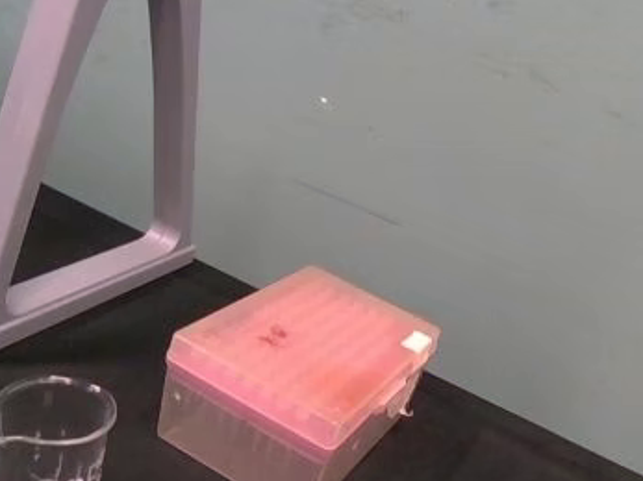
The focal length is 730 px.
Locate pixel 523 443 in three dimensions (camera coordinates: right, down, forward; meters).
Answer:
(0.111, 0.111, 0.384)

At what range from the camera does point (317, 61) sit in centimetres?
70.7

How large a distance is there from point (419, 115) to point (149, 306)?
0.350m

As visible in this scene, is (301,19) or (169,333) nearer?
(169,333)

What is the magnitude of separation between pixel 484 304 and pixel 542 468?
332 mm

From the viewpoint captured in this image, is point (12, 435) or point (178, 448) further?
point (178, 448)

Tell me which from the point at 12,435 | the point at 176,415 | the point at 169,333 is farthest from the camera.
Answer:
the point at 169,333

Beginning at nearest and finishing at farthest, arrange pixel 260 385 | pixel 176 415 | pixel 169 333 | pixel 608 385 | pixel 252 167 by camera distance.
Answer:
pixel 260 385
pixel 176 415
pixel 169 333
pixel 608 385
pixel 252 167

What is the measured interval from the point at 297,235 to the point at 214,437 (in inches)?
18.43

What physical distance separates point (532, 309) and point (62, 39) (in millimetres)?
488

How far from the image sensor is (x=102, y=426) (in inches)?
10.31

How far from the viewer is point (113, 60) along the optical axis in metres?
0.790

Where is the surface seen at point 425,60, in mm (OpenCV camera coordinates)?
(94, -161, 660)

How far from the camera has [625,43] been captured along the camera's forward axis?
581 mm

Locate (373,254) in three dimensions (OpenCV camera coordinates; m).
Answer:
(0.053, 0.014, 0.732)

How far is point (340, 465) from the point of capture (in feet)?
0.990

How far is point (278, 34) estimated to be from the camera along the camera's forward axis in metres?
0.717

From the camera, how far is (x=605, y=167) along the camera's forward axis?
61.0 centimetres

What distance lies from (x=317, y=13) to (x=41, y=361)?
45.0 cm

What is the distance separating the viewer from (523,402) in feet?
2.286

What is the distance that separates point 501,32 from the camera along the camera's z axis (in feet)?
2.047

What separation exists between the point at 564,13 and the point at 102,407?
0.498 meters

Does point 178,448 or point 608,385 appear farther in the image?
point 608,385
